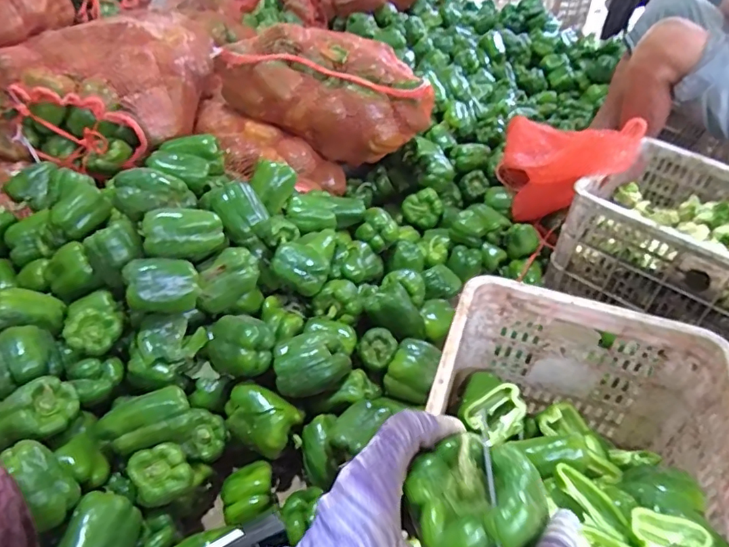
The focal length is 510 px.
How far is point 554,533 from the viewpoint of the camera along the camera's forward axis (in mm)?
293

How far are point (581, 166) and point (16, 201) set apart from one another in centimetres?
115.0

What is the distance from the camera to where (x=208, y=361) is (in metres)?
0.80

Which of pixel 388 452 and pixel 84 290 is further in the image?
pixel 84 290

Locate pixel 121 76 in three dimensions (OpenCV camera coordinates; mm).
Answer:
(-489, -396, 1039)

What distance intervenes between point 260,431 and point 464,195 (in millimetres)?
838

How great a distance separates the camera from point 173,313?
2.563ft

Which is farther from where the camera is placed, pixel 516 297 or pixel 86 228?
pixel 86 228

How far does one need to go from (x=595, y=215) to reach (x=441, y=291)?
0.34 metres

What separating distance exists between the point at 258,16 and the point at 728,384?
197.0 centimetres

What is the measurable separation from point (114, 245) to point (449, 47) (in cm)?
161.1

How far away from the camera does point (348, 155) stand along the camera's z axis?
124.3cm

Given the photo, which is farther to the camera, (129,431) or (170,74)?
(170,74)

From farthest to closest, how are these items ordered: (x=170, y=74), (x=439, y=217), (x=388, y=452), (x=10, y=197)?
(x=439, y=217) > (x=170, y=74) > (x=10, y=197) > (x=388, y=452)

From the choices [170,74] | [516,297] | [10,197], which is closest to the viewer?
[516,297]

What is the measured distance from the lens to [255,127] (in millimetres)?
1204

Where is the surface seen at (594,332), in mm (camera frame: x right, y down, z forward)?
(338, 87, 751)

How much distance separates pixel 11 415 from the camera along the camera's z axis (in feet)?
2.05

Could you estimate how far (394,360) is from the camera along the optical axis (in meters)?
0.84

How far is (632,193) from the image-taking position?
1.24m

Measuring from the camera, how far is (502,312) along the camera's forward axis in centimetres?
78.4

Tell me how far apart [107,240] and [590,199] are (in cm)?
86.4

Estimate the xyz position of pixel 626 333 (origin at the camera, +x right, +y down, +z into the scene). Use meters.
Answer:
(0.375, 0.086, 0.733)
